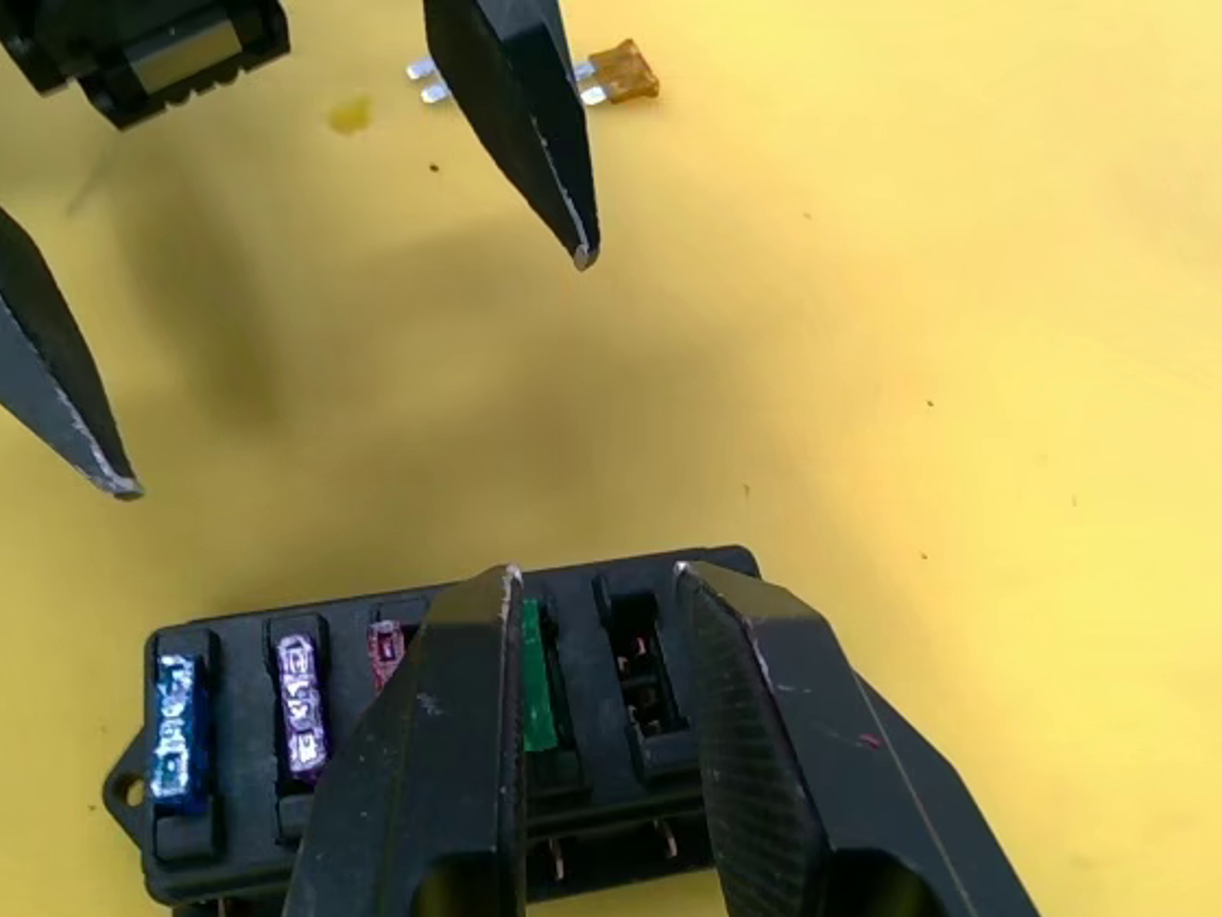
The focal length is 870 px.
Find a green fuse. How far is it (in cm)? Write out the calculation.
Position in the image: (540, 732)
Endpoints: (536, 601), (541, 749)
Size in pixels = sqrt((541 - 536)**2 + (749 - 601)**2) = 148 px
Physical size ~ 2.2 cm
Depth = focal length * physical size / size in pixels = 870 * 2.2 / 148 = 12.9 cm
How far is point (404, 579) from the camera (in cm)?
15.5
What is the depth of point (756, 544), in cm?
16.0
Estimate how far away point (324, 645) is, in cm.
12.9
